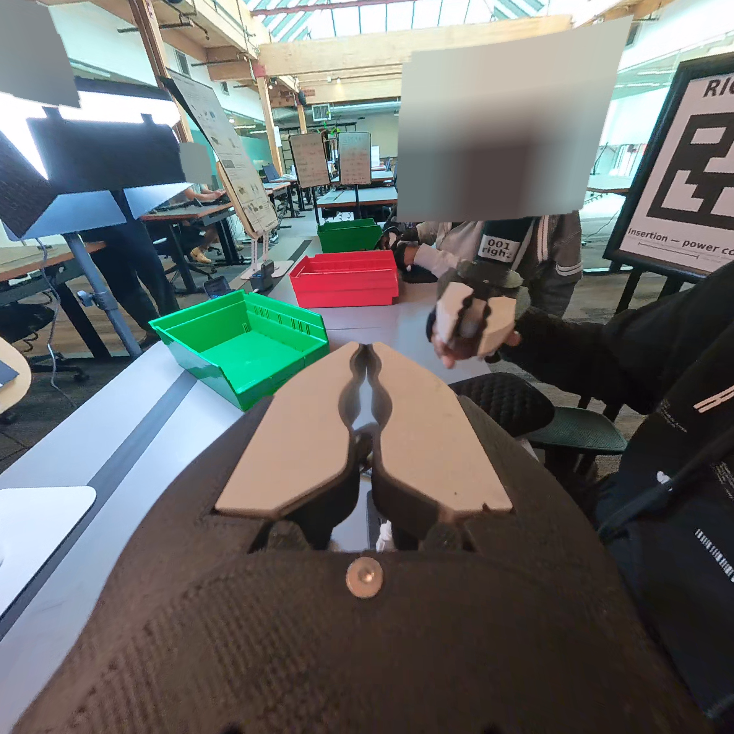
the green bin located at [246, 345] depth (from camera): 71.6 cm
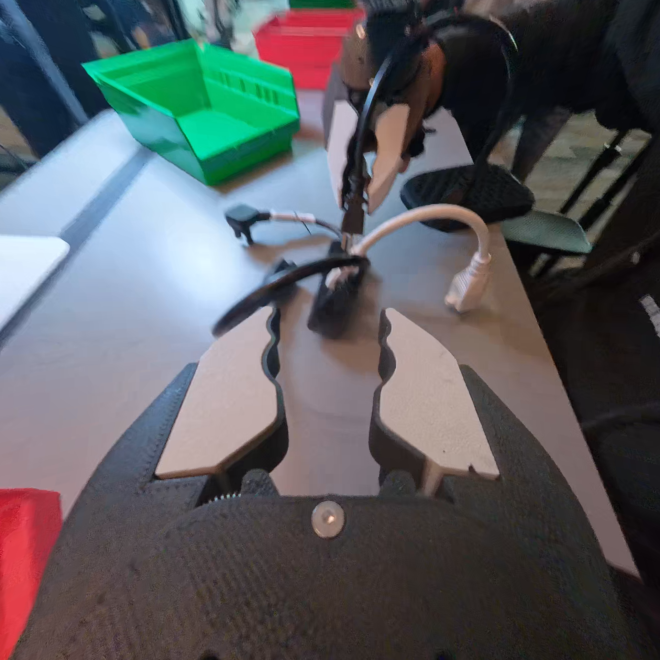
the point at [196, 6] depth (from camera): 348.1 cm
